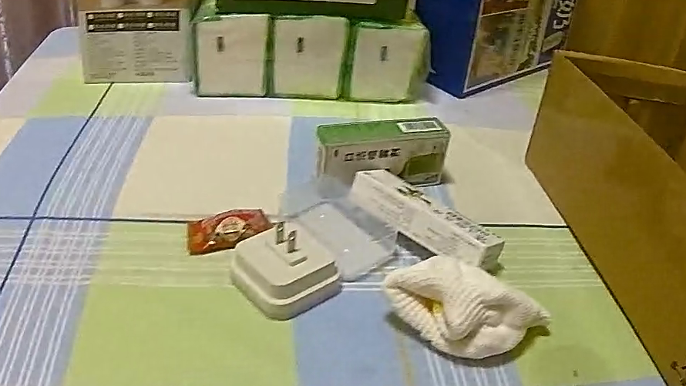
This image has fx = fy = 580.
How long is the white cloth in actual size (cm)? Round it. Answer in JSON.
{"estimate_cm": 10}
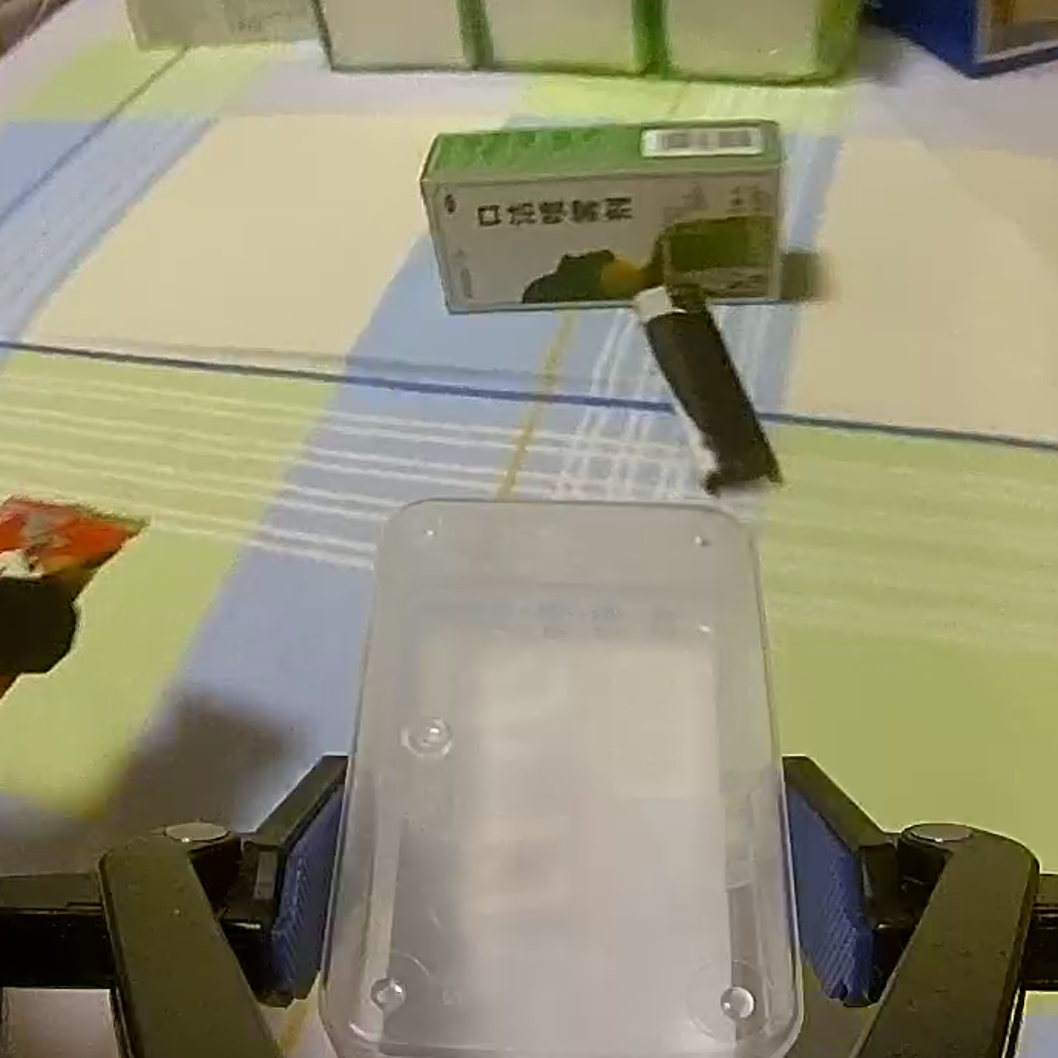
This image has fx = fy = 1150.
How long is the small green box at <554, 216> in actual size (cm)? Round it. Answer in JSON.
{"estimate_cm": 11}
